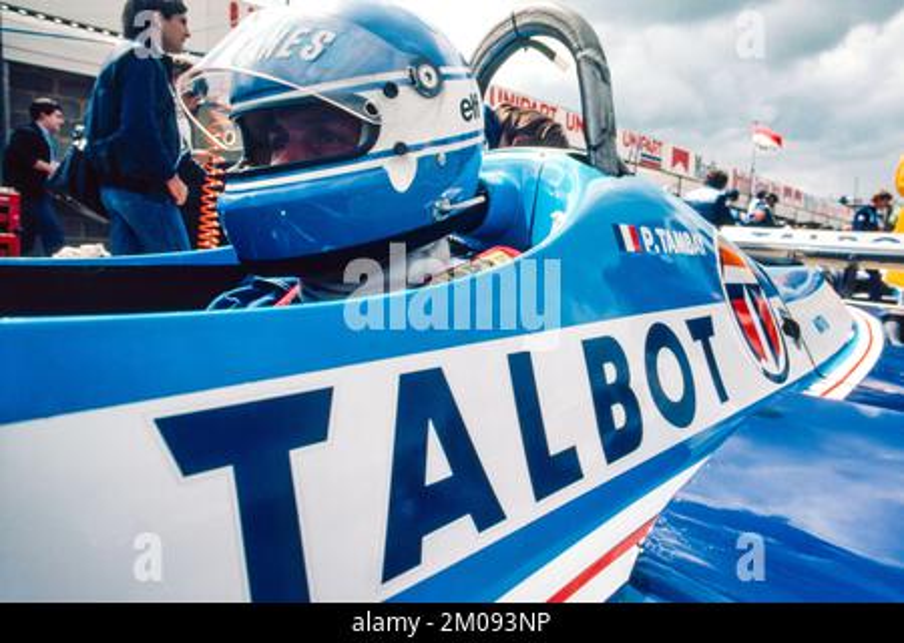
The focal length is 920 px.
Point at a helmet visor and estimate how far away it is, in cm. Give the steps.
Pixel: (276, 121)
Opposite edges: (183, 107), (376, 137)
Apparent size = √((376 − 183)² + (137 − 107)²) = 195 px
Actual size ≈ 20.0 cm
Distance = focal length × actual size / apparent size = 920 × 20.0 / 195 = 94.4 cm
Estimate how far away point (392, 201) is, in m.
0.904
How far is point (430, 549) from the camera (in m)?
0.675
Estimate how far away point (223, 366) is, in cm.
60.7
